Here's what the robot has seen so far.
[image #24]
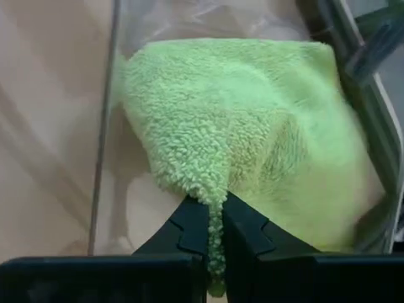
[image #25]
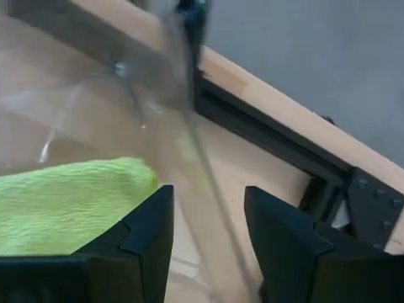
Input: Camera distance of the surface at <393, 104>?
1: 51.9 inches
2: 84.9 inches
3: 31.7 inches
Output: 1
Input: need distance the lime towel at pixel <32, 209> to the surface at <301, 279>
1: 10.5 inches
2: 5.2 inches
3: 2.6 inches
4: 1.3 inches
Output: 2
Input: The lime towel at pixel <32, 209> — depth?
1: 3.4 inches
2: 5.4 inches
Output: 2
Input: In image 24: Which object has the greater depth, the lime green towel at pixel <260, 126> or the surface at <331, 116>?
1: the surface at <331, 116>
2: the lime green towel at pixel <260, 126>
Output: 1
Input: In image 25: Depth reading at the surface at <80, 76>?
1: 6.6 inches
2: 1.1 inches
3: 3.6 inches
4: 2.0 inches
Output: 1
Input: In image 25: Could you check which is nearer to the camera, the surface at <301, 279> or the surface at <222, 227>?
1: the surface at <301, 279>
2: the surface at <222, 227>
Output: 1
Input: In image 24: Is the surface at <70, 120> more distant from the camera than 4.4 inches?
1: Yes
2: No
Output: 1
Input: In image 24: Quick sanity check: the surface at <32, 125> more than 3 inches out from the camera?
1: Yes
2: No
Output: 1
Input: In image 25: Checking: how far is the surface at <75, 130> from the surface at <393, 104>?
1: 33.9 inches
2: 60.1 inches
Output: 2
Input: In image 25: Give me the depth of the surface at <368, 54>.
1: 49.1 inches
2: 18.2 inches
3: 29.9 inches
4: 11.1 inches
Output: 1
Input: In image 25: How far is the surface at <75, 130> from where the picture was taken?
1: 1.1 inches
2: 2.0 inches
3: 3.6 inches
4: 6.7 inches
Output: 4
